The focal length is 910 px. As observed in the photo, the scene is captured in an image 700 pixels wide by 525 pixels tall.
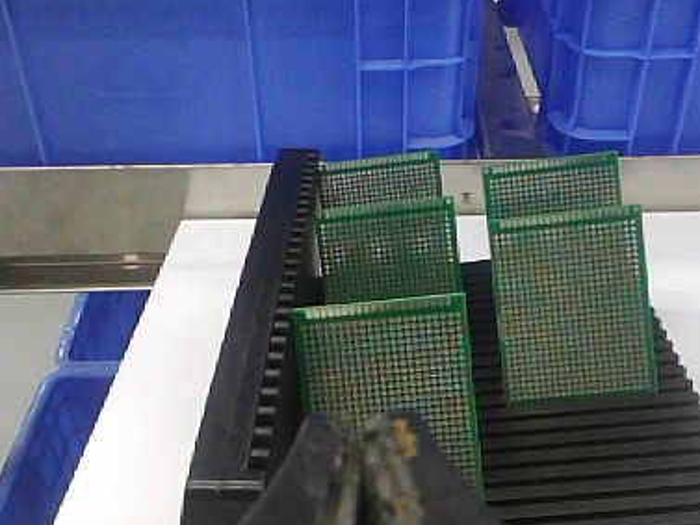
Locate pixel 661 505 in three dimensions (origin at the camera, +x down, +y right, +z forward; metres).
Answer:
(0.082, 0.105, 0.307)

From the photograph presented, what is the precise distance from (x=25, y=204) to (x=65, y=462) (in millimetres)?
493

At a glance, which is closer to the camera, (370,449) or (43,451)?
(370,449)

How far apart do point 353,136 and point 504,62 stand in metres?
0.182

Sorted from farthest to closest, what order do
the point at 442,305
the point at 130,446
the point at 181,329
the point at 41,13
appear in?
the point at 41,13, the point at 181,329, the point at 130,446, the point at 442,305

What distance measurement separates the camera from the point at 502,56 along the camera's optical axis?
0.709 m

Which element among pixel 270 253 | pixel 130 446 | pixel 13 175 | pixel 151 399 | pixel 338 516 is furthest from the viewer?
pixel 13 175

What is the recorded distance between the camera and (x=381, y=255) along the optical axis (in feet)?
1.283

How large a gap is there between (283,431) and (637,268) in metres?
0.166

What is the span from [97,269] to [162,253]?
50 mm

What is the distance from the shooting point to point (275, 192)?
0.401 meters

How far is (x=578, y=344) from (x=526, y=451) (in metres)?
0.051

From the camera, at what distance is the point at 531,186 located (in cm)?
40.6

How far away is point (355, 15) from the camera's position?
20.94 inches

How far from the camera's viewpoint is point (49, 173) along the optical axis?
58.5cm

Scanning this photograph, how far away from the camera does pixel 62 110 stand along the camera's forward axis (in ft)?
1.878

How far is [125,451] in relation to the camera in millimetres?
395

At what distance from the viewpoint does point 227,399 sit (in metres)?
0.267

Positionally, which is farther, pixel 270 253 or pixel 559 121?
pixel 559 121

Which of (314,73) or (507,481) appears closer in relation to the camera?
(507,481)

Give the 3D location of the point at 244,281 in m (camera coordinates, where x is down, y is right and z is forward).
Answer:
(0.007, -0.039, 0.332)

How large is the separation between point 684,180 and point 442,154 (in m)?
0.157

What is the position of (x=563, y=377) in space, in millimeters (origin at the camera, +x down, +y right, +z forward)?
(46, 86, 364)
